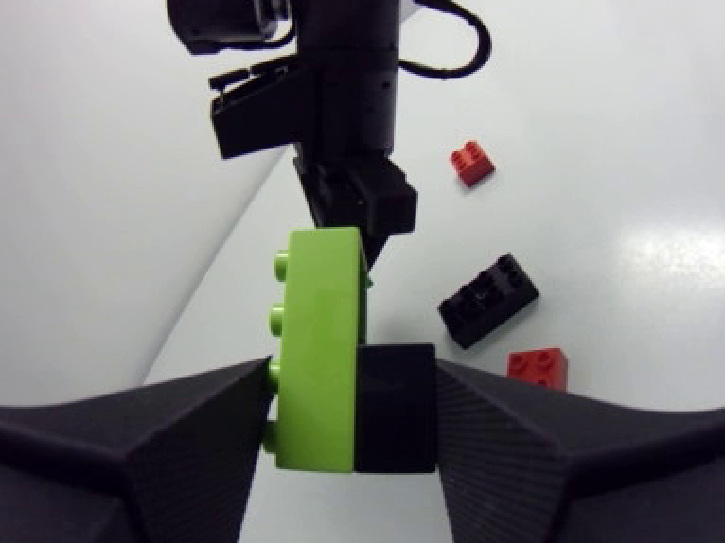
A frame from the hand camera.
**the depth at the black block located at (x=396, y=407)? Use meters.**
0.099m

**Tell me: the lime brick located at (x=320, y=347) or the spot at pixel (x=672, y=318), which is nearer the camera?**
the lime brick located at (x=320, y=347)

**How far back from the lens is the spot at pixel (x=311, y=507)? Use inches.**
11.1in

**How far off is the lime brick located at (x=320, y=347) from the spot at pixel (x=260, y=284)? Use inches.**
17.6in

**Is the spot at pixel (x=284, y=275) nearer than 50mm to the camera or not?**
no

